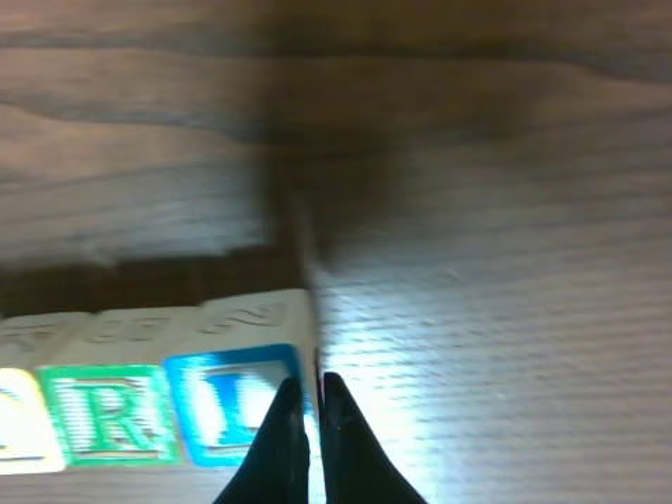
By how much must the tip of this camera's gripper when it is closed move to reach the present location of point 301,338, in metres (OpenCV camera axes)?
(0.000, -0.015, 0.010)

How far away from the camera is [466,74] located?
4.19 inches

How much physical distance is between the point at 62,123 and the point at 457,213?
103mm

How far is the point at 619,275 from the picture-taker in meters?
0.120

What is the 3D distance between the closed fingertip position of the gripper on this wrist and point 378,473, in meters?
0.039

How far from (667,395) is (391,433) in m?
0.075

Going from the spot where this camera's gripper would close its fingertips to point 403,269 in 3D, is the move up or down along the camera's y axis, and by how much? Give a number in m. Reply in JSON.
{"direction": "up", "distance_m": 0.030}

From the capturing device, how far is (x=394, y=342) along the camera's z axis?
0.127 metres

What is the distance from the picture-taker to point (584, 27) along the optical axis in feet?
0.339

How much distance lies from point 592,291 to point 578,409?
0.035 metres

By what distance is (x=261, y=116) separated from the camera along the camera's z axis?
0.110 m

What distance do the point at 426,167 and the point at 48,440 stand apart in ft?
0.369

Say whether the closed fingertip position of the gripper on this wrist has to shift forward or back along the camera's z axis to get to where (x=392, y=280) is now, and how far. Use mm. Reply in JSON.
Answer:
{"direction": "forward", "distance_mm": 27}

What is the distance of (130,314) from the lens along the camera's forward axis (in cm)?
12.1

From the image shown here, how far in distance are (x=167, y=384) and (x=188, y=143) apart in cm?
5.8

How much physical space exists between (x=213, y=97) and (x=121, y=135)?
0.026 meters

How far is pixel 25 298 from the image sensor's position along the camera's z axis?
0.125 metres

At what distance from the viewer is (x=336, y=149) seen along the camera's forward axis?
11.2 centimetres

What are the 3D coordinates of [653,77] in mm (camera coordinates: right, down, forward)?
(70, -39, 106)

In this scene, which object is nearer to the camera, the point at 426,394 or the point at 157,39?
the point at 157,39

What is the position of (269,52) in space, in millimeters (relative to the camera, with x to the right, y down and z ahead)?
(-16, -47, 105)

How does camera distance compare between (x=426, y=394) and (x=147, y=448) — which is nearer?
(x=147, y=448)

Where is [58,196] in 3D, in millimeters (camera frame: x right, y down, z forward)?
(-75, -15, 116)

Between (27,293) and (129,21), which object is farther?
(27,293)

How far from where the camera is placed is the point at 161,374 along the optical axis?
9.7 cm
